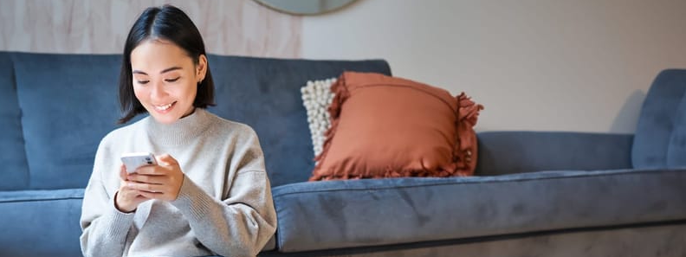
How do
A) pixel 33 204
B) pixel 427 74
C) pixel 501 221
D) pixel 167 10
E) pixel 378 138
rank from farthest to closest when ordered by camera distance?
pixel 427 74 > pixel 378 138 > pixel 501 221 > pixel 33 204 > pixel 167 10

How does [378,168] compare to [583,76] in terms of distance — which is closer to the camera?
[378,168]

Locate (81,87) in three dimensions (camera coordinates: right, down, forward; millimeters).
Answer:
(-761, -119, 2154)

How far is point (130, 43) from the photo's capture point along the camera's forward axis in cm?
122

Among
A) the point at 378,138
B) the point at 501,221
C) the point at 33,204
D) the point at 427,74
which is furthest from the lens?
the point at 427,74

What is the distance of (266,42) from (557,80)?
51.4 inches

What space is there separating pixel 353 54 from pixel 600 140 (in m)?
0.97

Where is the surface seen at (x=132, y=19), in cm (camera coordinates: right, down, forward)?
(-72, -37, 252)

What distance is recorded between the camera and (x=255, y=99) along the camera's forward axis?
2312 millimetres

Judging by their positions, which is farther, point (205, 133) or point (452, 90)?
point (452, 90)

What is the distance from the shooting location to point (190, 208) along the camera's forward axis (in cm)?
110

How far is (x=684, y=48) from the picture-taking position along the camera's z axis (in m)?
3.50

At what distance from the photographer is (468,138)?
236cm

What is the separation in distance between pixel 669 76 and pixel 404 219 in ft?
5.36

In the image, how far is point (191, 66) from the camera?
124 centimetres

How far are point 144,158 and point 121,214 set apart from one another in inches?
6.3

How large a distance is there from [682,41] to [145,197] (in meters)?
3.09

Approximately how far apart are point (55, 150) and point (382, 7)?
4.51 feet

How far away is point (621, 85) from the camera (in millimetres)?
3378

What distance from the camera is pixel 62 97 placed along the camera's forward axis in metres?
2.13

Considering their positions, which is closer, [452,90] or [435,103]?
[435,103]

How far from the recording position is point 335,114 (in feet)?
7.68

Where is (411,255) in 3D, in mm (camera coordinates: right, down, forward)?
(169, 312, 1826)
